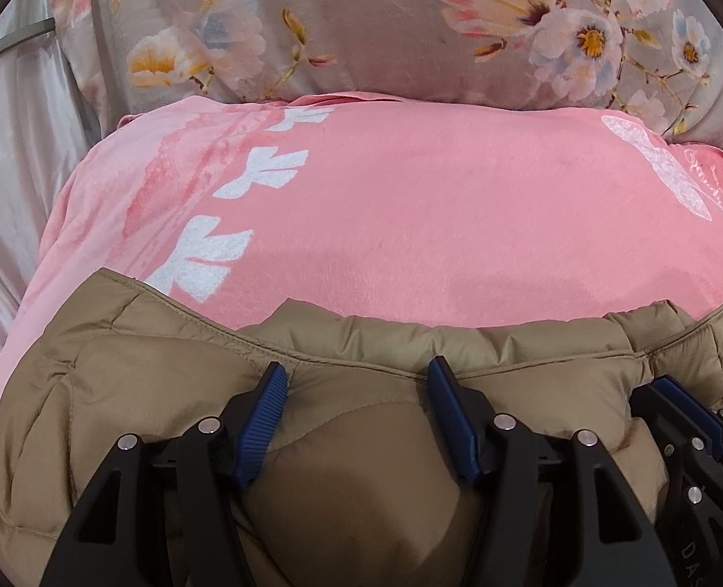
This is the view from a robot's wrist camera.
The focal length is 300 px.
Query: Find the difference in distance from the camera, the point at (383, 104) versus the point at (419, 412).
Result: Approximately 296 millimetres.
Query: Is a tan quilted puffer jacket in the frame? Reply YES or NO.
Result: YES.
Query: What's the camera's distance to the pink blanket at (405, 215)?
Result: Roughly 229 millimetres.
